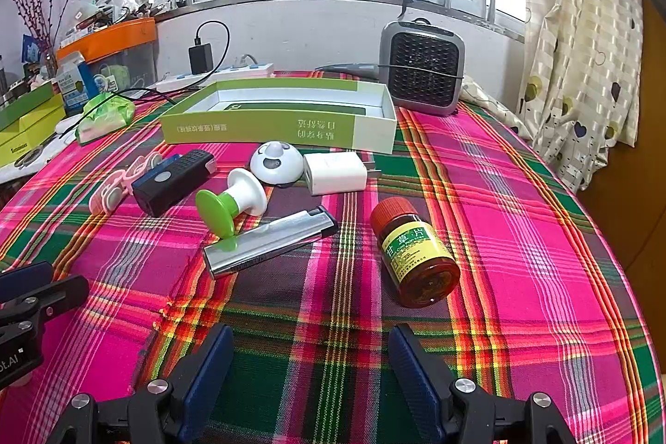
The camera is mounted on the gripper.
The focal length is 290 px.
**Question:** To help a person at the camera spot the brown jar, should I tell them it's right or left of the power strip?
**Answer:** Right

**Question:** If this picture were rotated 90 degrees clockwise, which of the power strip or the brown jar would be further left?
**Answer:** The brown jar

**Question:** A robot computes the horizontal offset from the power strip to the silver lighter in image pixels, with x increasing rightward. Is that offset positive or negative?
**Answer:** Positive

**Question:** If the photo is trimmed a little at a time from the bottom, which of the grey heater or the silver lighter gets cut off first?
**Answer:** The silver lighter

**Question:** From the camera's viewpoint, on which side of the silver lighter is the brown jar located: right or left?
**Answer:** Right

**Question:** In a depth visualization where nearer surfaces are drawn brighter, which would appear darker, the grey heater or the brown jar?
**Answer:** The grey heater

